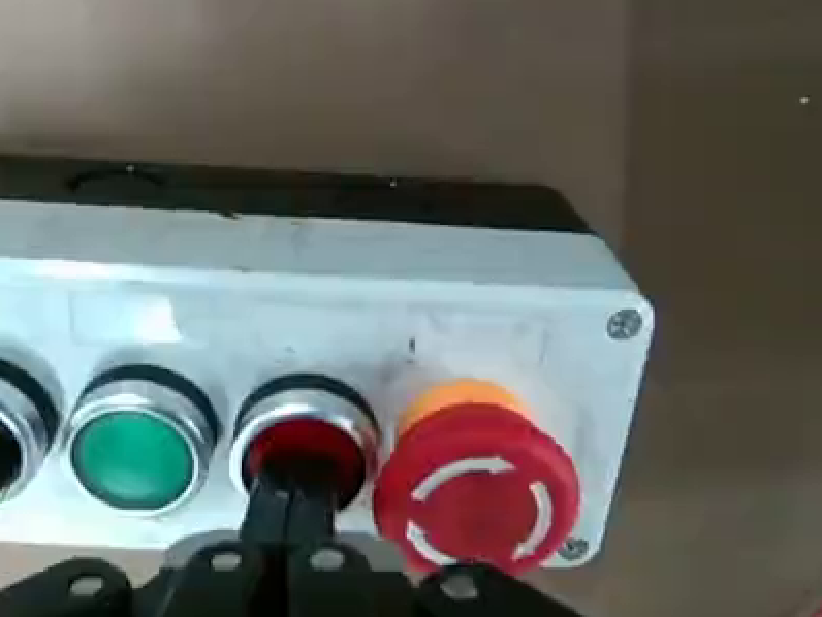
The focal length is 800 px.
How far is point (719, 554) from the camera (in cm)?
26.6
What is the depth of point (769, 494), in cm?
25.6
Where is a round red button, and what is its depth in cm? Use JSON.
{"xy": [476, 488], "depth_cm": 14.6}
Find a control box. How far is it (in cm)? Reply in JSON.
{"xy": [67, 349], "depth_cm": 15.9}
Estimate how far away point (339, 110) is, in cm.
20.8
